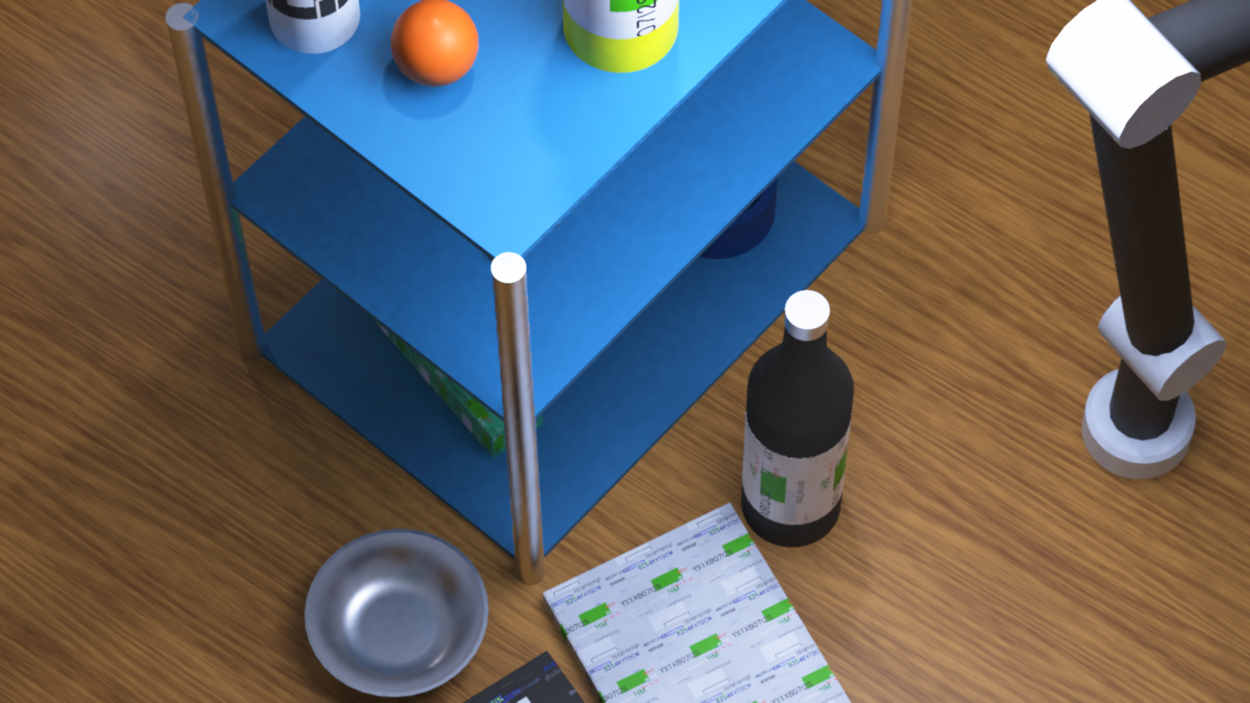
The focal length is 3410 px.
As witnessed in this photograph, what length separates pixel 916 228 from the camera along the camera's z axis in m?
2.71

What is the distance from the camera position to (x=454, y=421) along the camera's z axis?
2620mm

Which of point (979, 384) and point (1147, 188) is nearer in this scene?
point (1147, 188)

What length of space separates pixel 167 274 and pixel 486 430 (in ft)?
1.00

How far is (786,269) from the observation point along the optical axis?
268.2 centimetres

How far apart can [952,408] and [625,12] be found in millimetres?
587

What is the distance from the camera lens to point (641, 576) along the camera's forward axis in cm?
254.4

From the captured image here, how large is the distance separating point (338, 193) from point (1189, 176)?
713mm

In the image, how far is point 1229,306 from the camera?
105.17 inches

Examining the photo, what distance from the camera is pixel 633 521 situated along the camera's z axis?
8.484 ft

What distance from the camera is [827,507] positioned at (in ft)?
8.31

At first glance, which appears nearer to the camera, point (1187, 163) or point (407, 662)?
point (407, 662)

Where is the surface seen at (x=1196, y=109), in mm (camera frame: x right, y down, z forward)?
(462, -196, 2758)

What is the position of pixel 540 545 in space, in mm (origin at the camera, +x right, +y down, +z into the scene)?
(-62, 143, 2511)

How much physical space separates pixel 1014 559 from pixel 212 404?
0.63 meters

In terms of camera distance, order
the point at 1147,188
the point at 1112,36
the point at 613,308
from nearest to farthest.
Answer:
1. the point at 1112,36
2. the point at 1147,188
3. the point at 613,308

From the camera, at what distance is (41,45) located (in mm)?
2794
